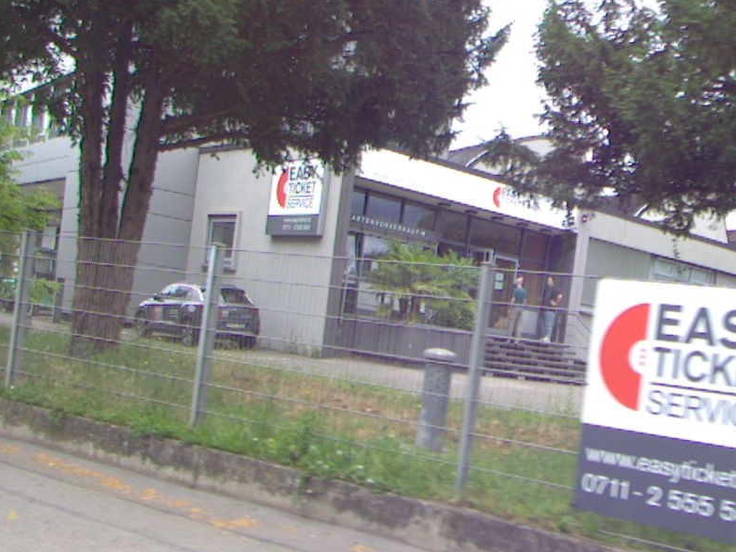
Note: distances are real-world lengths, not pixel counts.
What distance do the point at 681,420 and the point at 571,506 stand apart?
897 mm

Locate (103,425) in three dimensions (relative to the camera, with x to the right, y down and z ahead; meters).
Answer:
(-2.04, 1.15, 7.72)

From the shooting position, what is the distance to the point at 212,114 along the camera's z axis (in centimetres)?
1240

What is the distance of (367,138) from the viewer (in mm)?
14702

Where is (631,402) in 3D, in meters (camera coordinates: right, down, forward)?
(1.48, 0.68, 5.05)

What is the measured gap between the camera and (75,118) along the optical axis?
14.0 m

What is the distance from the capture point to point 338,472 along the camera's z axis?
6.20 m

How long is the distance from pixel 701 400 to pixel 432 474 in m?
2.15

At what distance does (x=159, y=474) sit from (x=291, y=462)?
127 centimetres

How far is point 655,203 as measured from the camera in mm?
11576

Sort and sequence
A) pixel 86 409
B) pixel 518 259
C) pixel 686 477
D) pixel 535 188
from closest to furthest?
1. pixel 686 477
2. pixel 86 409
3. pixel 535 188
4. pixel 518 259

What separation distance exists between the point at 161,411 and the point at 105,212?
4646 millimetres

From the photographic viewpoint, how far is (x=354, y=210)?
1137 inches

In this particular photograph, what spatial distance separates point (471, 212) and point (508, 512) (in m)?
21.5

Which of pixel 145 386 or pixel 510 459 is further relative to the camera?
pixel 145 386

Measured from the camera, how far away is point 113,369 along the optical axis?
375 inches

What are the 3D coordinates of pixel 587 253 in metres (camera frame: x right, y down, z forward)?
(6.89, -0.73, 28.61)

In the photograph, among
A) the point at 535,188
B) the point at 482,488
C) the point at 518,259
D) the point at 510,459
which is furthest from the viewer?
the point at 518,259

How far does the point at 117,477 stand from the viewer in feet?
23.8

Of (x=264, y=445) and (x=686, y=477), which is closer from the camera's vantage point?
(x=686, y=477)

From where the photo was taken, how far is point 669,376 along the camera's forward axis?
194 inches

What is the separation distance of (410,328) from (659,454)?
57.3ft

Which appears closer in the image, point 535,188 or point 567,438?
point 567,438
